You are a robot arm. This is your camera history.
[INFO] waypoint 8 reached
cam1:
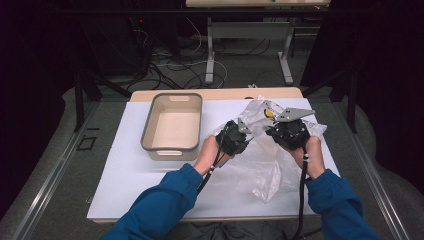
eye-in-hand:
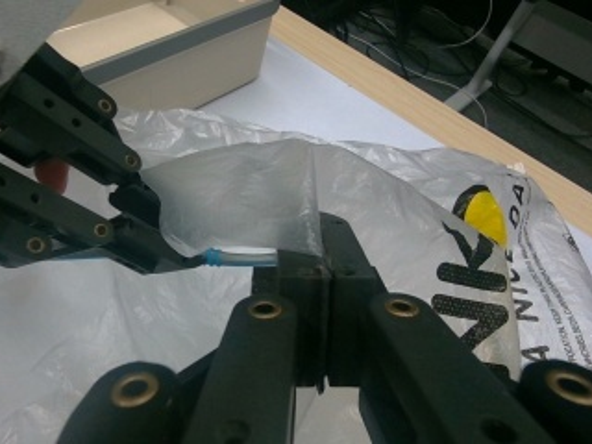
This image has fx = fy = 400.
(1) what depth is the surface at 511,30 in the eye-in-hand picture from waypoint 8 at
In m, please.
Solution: 1.42 m or so.
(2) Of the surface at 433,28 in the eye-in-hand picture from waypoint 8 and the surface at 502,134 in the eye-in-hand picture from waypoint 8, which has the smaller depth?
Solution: The surface at 502,134 in the eye-in-hand picture from waypoint 8, by the look of it.
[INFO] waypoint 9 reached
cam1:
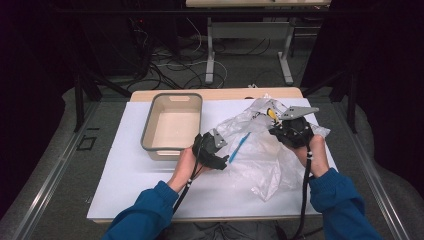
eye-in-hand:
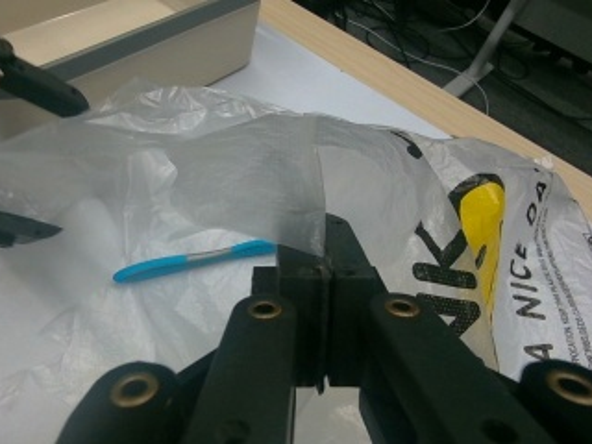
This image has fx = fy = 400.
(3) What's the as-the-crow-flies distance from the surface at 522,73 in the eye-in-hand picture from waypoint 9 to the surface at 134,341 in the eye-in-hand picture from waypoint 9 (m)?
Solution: Somewhere around 1.92 m.
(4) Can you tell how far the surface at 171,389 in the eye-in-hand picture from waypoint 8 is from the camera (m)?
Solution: It's about 0.05 m away.
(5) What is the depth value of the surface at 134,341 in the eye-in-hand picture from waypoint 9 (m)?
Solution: That's 0.24 m.
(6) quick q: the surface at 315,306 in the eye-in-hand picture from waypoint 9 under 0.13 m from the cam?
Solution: yes
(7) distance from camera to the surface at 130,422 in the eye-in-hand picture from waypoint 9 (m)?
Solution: The surface at 130,422 in the eye-in-hand picture from waypoint 9 sits about 0.05 m away.
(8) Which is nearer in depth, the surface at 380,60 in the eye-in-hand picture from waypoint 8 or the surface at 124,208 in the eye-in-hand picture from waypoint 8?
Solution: That would be the surface at 124,208 in the eye-in-hand picture from waypoint 8.
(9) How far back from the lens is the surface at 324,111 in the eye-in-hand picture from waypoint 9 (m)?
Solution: Depth: 0.39 m.
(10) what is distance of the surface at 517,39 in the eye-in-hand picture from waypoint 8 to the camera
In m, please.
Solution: 1.49 m from the camera.
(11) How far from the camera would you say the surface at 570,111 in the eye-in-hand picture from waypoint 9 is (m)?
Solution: Somewhere near 1.60 m.
